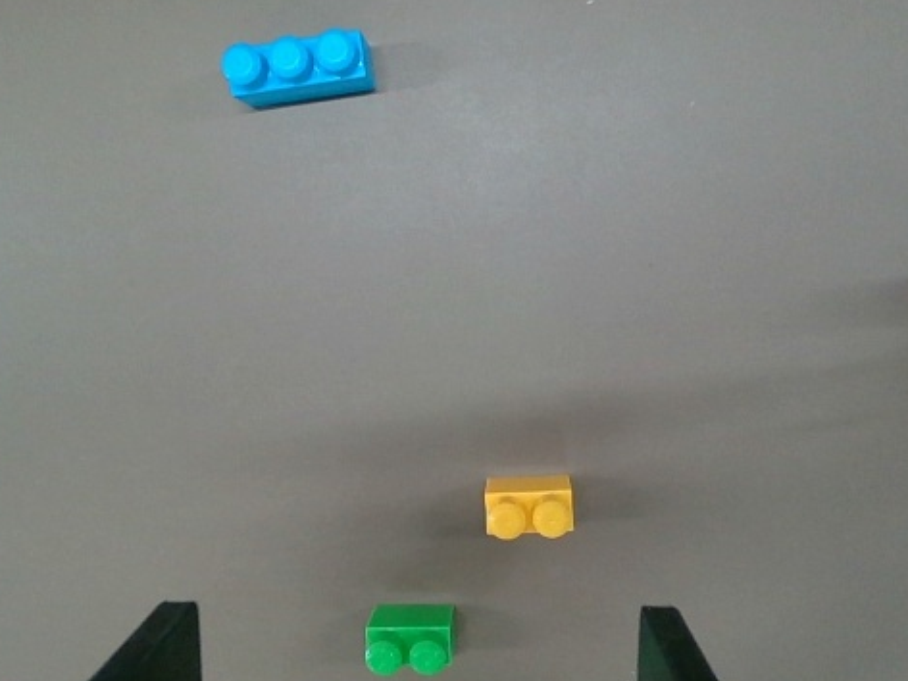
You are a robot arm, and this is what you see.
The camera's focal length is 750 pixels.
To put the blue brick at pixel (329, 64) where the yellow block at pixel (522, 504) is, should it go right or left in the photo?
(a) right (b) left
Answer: (a) right
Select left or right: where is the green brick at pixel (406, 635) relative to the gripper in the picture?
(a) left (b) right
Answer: (a) left
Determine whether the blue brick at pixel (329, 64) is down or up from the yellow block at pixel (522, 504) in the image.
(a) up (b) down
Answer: (a) up
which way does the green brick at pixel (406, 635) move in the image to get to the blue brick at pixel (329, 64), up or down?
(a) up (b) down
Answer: (a) up
